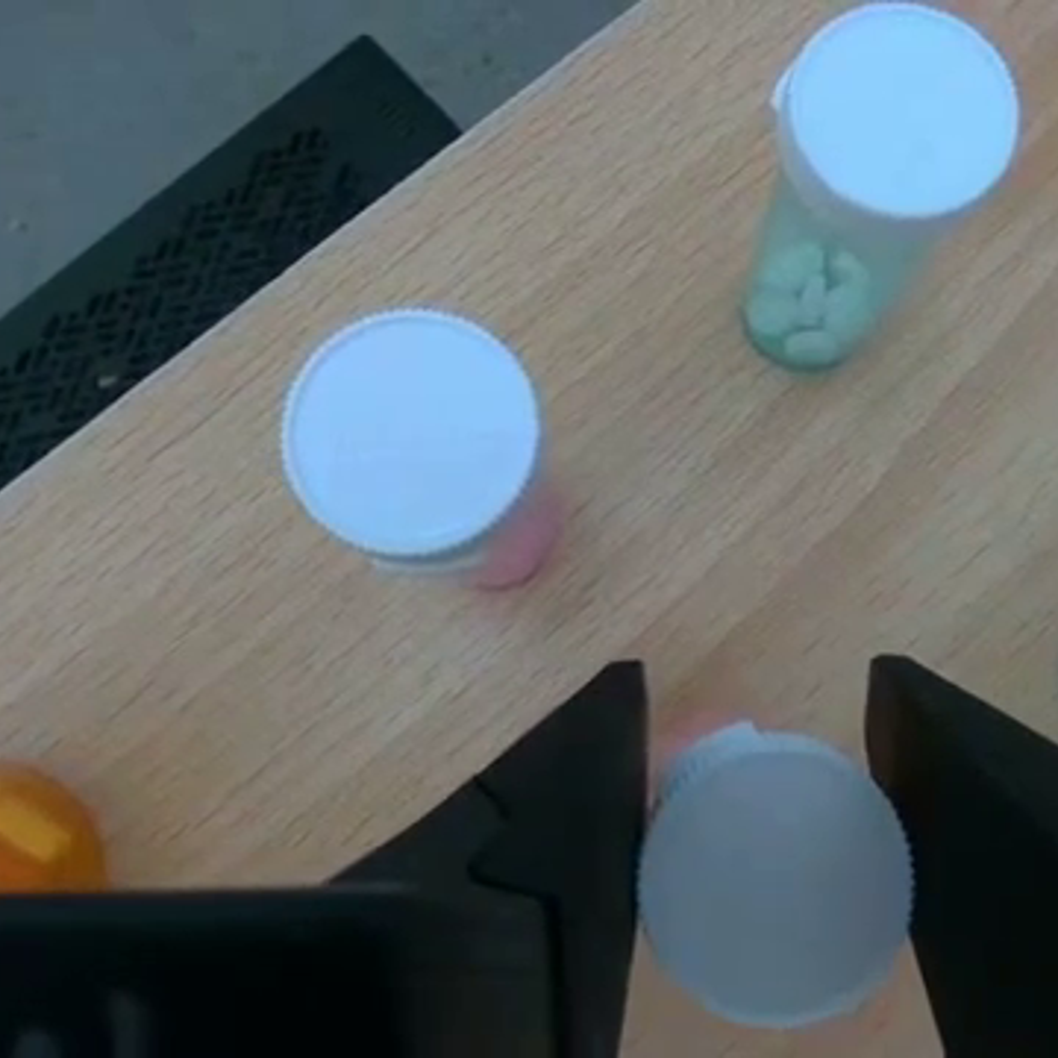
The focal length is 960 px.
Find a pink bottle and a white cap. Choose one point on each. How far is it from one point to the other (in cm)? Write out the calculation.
Pink bottle: pixel (415, 442), depth ≈ 9.5 cm
White cap: pixel (768, 877), depth ≈ 9.0 cm
Difference in the image plane ≈ 5.4 cm
Depth difference = 9.5 - 9.0 = 0.5 cm
Total distance = √(difference in the image plane² + depth difference²) = √(5.4² + 0.5²) = 5.4 cm
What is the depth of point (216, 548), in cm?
15.3
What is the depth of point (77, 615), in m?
0.15
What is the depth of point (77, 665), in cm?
14.9
